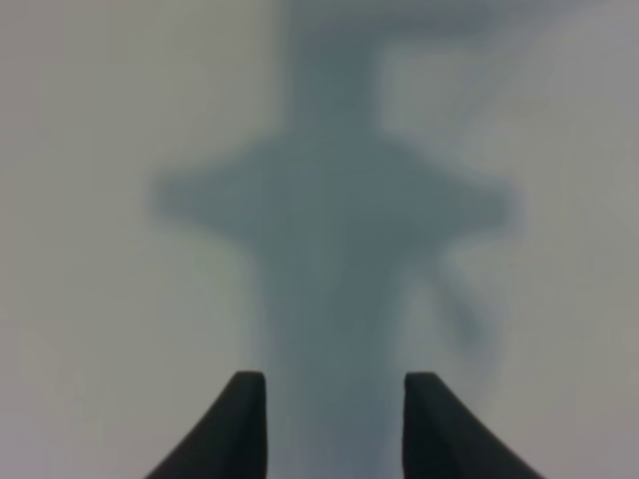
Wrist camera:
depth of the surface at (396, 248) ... 0.28 meters
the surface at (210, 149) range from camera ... 0.29 meters
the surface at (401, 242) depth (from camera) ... 0.28 meters
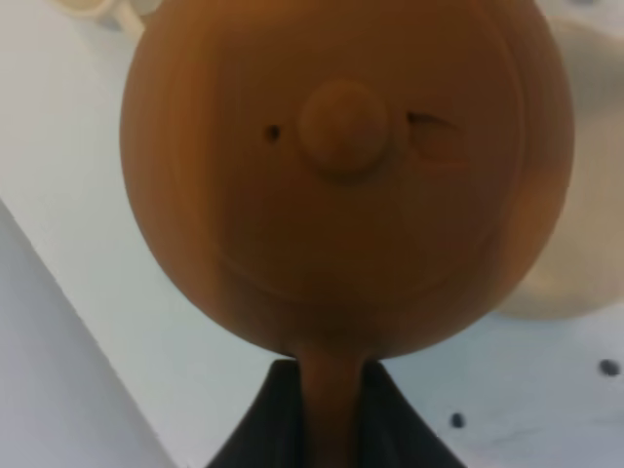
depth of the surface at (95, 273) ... 0.36 meters
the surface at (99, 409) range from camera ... 0.41 meters
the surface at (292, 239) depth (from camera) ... 0.09 meters
